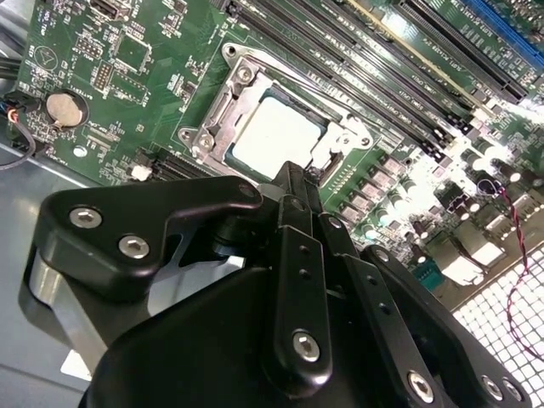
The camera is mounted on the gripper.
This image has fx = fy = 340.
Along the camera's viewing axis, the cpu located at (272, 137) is 19.6 centimetres out.
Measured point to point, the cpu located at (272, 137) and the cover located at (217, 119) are 3.3 centimetres apart.
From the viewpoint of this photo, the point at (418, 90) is 18.6 centimetres away.
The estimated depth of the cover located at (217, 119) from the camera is 19.3 centimetres.
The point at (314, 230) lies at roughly 12.0 centimetres from the camera.
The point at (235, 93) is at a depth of 19.0 centimetres.
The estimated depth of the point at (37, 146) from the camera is 20.7 centimetres.
